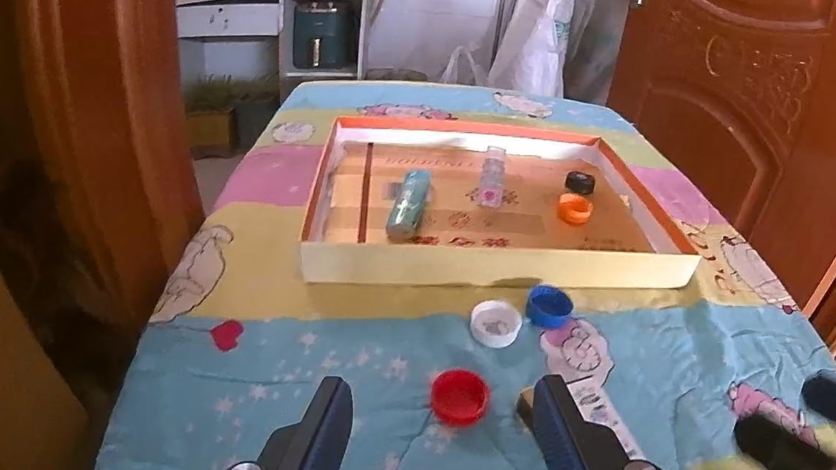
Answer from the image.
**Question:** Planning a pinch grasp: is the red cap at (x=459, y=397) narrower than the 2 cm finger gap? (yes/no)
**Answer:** No.

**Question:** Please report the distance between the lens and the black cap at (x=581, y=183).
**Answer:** I'd say 41.5 cm.

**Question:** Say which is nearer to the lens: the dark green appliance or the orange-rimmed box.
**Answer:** The orange-rimmed box is nearer the lens.

